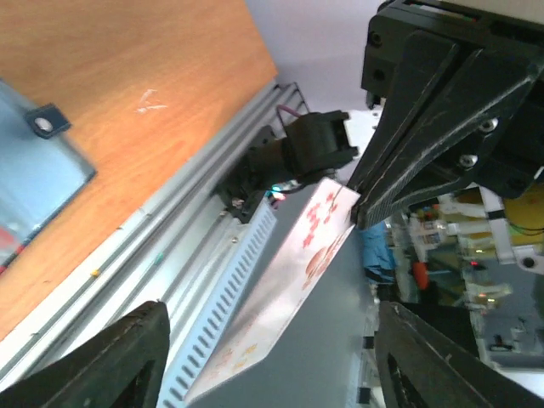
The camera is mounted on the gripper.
### How far above or below the gripper's pointing line is the white credit card in the wrist camera image? Tell me briefly.
Approximately 1.4 centimeters up.

### How far must I push the gripper forward so the fingertips line up with the white credit card? Tell me briefly.
Looks like 2.8 centimeters.

### Work out how far left or right the white credit card is from the claw. Tell me briefly.
Close to 1.7 centimeters right.

